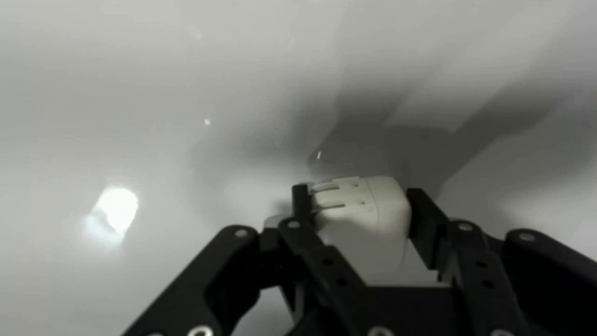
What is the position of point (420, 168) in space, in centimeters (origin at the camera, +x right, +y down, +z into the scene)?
(6.1, -0.1, 17.4)

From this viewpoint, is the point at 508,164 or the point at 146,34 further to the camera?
the point at 508,164

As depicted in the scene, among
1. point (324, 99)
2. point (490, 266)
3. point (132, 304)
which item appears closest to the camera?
point (490, 266)

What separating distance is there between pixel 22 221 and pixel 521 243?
0.241 meters

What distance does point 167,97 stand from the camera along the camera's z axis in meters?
0.149

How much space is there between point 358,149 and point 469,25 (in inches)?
2.68

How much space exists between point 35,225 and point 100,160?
2.67 inches

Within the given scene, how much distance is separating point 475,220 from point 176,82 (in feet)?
0.570

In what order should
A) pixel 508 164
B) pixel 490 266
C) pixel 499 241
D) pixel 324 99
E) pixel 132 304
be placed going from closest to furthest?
pixel 490 266, pixel 499 241, pixel 324 99, pixel 508 164, pixel 132 304

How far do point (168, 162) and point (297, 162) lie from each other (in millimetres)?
64

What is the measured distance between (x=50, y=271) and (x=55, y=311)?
0.152ft

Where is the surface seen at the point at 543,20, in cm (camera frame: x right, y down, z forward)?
(9.4, -5.8, 13.3)

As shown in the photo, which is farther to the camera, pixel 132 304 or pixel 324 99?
pixel 132 304

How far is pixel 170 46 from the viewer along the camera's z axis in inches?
5.37

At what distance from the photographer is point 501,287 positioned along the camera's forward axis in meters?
0.087

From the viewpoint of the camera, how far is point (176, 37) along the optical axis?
0.134m

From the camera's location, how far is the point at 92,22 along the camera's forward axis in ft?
0.428

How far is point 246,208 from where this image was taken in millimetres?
188

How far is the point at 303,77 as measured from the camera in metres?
0.145

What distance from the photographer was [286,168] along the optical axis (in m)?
0.173

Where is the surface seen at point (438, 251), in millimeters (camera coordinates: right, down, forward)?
(54, 32, 133)

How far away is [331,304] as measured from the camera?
0.260ft

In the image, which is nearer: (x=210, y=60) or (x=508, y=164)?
(x=210, y=60)
